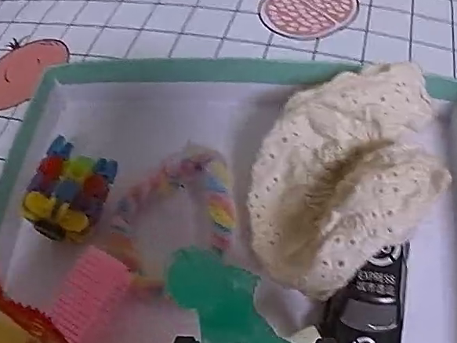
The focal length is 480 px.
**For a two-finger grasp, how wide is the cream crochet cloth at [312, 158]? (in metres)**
0.095

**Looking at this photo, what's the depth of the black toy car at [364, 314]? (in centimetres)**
17.7

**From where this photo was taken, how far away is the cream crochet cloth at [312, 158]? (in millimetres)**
199

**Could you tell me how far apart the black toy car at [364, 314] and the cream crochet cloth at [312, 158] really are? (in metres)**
0.068

